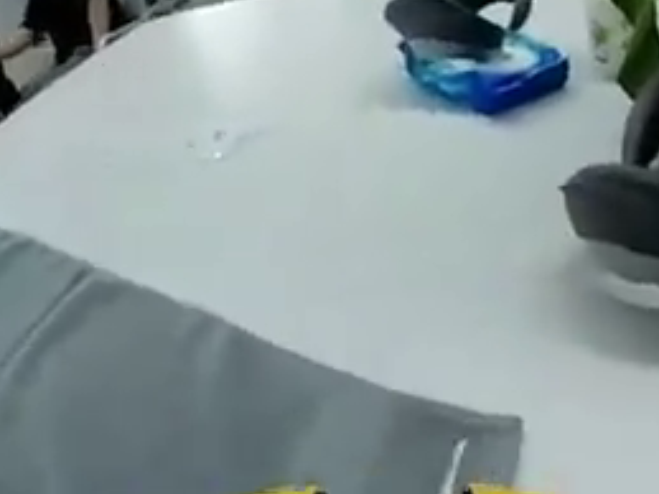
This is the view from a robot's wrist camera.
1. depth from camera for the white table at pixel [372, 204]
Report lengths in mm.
That's 377 mm.
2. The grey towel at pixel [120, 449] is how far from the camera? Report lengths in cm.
27 cm from the camera.
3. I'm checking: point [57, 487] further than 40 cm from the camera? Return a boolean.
false
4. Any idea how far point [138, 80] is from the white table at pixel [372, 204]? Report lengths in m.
Just about 0.59 m.
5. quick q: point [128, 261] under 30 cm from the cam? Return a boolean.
false
